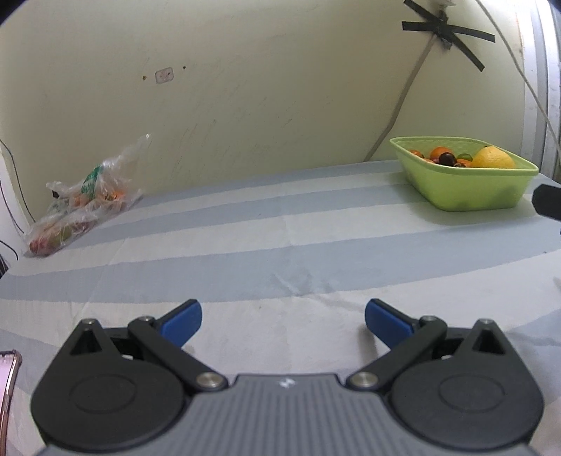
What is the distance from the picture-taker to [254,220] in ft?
0.993

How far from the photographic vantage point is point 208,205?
14.50 inches

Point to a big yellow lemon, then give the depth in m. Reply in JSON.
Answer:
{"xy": [492, 159], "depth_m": 0.221}

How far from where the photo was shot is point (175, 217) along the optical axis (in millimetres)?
351

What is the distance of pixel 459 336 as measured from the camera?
2.99 inches

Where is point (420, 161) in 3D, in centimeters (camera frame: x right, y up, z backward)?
(13.9, 8.2, -24.1)

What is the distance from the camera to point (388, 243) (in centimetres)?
22.3

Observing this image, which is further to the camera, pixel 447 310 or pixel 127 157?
pixel 127 157

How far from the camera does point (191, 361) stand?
0.067 m

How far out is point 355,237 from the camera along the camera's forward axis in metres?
0.240

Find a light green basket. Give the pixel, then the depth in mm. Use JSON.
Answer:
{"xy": [466, 189], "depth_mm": 223}

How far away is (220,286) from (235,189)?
0.754 feet

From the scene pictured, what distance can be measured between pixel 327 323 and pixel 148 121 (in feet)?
1.514

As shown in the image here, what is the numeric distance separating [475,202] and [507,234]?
0.053m

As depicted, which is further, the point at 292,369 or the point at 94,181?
the point at 94,181

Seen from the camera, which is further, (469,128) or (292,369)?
(469,128)

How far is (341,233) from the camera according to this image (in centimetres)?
25.0

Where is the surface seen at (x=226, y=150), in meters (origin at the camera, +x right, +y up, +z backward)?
(-0.111, 0.159, -0.444)

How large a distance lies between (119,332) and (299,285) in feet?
0.460
